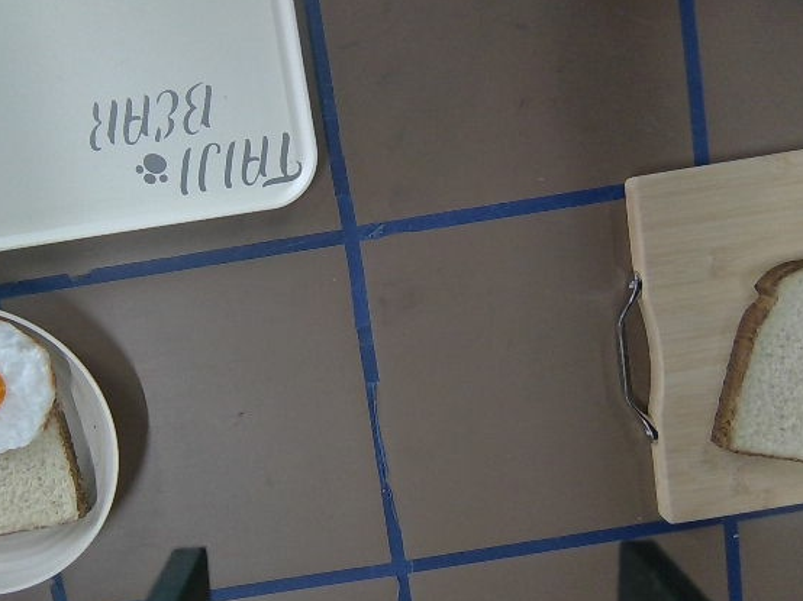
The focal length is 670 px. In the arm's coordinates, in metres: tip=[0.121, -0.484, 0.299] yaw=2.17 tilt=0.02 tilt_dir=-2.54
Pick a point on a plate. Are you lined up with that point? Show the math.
Plate: pixel (6, 562)
Where the gripper would land: (379, 368)
Error right in the image: about -0.258 m
Error up in the image: about -0.131 m
Image right, in the arm's axes = (cos(yaw), sin(yaw)) = (cos(2.17), sin(2.17)) = (-0.564, 0.826)
Image up, in the arm's axes = (-sin(yaw), cos(yaw)) = (-0.826, -0.564)
Move = error right * image right + error up * image up = -0.258 * (-0.564, 0.826) + (-0.131) * (-0.826, -0.564) = (0.254, -0.139) m
Goal = tip + move = (0.121, -0.484) + (0.254, -0.139) = (0.375, -0.623) m
Length of the move = sqrt(0.254^2 + (-0.139)^2) = 0.290 m
Lined up (within 0.02 m)? 0.290 >= 0.02, so no
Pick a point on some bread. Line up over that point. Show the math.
Bread: pixel (767, 416)
Where the gripper would land: (379, 368)
Error right in the image: about 0.254 m
Error up in the image: about -0.032 m
Image right, in the arm's axes = (cos(yaw), sin(yaw)) = (cos(2.17), sin(2.17)) = (-0.564, 0.826)
Image up, in the arm's axes = (-sin(yaw), cos(yaw)) = (-0.826, -0.564)
Move = error right * image right + error up * image up = 0.254 * (-0.564, 0.826) + (-0.032) * (-0.826, -0.564) = (-0.117, 0.228) m
Goal = tip + move = (0.121, -0.484) + (-0.117, 0.228) = (0.004, -0.256) m
Length of the move = sqrt((-0.117)^2 + 0.228^2) = 0.256 m
Lined up to begin with (within 0.02 m)? 0.256 >= 0.02, so no
